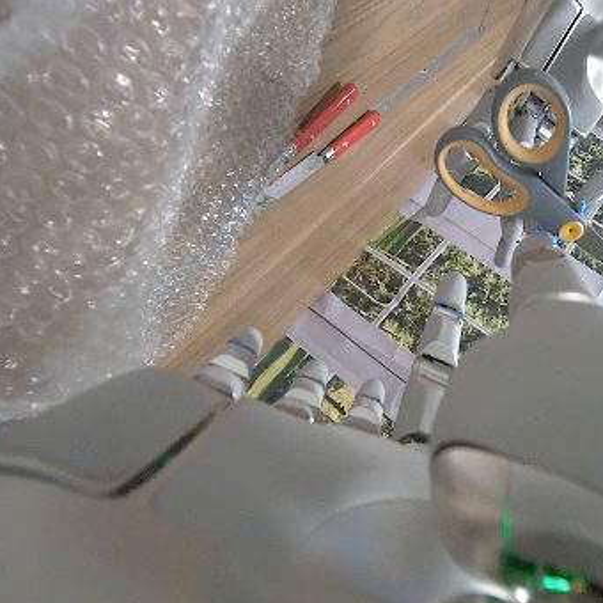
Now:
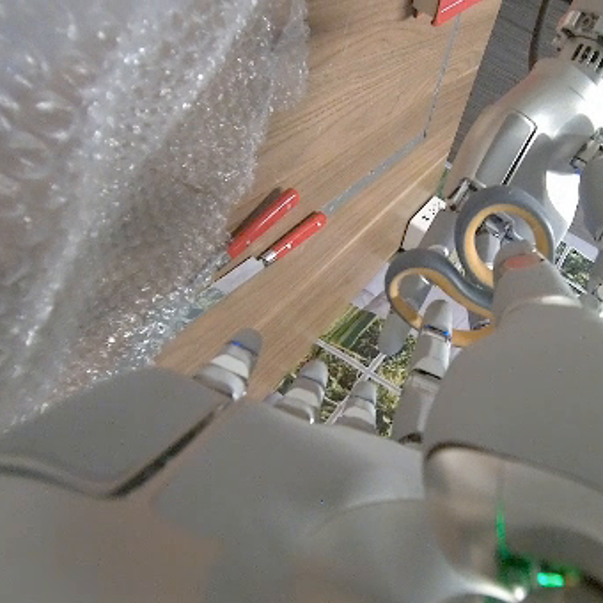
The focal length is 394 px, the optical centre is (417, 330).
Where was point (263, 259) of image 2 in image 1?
[323, 156]
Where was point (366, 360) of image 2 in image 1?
[411, 267]
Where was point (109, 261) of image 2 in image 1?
[203, 144]
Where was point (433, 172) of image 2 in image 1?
[485, 75]
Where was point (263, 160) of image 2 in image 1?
[327, 51]
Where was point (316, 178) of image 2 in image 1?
[373, 73]
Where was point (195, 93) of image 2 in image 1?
out of view
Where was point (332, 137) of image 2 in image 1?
[389, 28]
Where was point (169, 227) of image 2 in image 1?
[248, 116]
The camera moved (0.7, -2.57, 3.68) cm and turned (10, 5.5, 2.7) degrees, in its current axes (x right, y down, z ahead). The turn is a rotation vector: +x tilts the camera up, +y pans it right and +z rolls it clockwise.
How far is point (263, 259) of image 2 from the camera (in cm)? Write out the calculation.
In image 1: (323, 156)
Lens distortion: small, but non-square pixels can throw off triangulation
Estimated depth ≈ 39.3 cm
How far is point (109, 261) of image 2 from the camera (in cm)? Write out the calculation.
In image 1: (203, 144)
Lens distortion: small, but non-square pixels can throw off triangulation
Estimated depth ≈ 23.8 cm
